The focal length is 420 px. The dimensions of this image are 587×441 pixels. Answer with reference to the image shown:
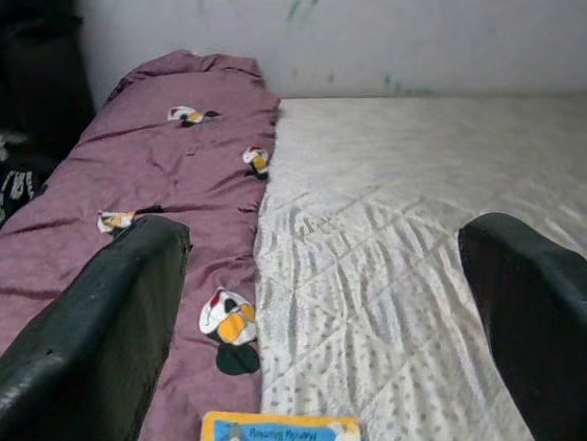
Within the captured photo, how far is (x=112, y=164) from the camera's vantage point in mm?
924

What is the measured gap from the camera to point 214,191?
32.26 inches

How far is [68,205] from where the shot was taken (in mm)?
788

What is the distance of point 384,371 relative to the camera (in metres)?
0.505

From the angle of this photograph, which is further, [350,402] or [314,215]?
[314,215]

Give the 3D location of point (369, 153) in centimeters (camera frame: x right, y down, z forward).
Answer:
(18.2, -16.2, 102.3)

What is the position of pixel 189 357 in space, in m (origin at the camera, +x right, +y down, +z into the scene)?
(-0.119, 0.158, 0.499)

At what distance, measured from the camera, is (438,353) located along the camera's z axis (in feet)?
1.718

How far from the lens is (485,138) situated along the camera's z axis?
1.096m

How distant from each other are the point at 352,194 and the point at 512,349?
0.777 metres

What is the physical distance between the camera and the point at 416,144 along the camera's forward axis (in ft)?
3.492

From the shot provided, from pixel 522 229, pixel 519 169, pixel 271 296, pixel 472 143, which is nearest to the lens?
pixel 522 229

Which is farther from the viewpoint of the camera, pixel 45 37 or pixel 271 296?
pixel 45 37

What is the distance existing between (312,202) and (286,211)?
61 mm

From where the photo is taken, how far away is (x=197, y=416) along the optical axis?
43.0 cm

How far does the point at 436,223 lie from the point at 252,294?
0.364 m

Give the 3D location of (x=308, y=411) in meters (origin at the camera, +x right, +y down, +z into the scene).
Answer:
(0.016, 0.204, 0.466)

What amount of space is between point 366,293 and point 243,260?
0.600ft

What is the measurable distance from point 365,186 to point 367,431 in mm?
524

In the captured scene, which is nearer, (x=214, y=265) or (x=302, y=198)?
(x=214, y=265)

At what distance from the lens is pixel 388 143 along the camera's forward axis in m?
1.066

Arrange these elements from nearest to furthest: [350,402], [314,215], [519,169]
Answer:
[350,402]
[314,215]
[519,169]

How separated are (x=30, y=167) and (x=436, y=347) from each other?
3.447ft
